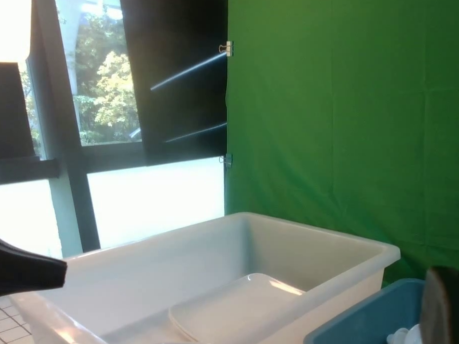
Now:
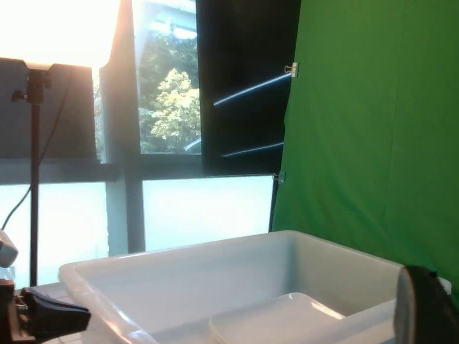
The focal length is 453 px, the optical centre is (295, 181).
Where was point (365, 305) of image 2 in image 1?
[322, 278]
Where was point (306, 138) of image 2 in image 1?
[249, 118]
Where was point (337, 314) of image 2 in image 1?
[296, 289]
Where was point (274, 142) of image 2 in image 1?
[217, 123]
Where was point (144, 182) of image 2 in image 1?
[89, 175]
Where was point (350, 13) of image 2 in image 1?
out of view
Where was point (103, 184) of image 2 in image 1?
[46, 181]
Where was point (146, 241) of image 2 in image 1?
[100, 236]
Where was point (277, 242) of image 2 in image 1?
[231, 225]
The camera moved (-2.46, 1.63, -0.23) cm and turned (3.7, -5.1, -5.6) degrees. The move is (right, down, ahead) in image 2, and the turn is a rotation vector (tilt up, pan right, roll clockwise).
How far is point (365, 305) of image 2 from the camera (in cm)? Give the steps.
In image 1: (322, 278)
Lens distortion: small
Without the rotation = (322, 278) rotated by (-3.7, 5.1, 5.6) degrees = (352, 314)
Shift in x = 352 - 365 = -13 px
Pixels from centre = 352 - 295 = 57 px
Depth = (focal length × move right - pixels from centre × move ahead) / shift = (453 × (-2.46) - 57 × (-0.23)) / (-13) = (-1114.38 - (-13.11)) / (-13) = -1101.27 / (-13) = 84.7 cm
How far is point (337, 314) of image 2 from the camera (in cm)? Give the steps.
In image 1: (296, 289)
Lens distortion: small
Without the rotation = (296, 289) rotated by (-3.7, 5.1, 5.6) degrees = (325, 322)
Shift in x = 325 - 337 = -12 px
Pixels from centre = 325 - 295 = 30 px
Depth = (focal length × move right - pixels from centre × move ahead) / shift = (453 × (-2.46) - 30 × (-0.23)) / (-12) = (-1114.38 - (-6.9)) / (-12) = -1107.48 / (-12) = 92.3 cm
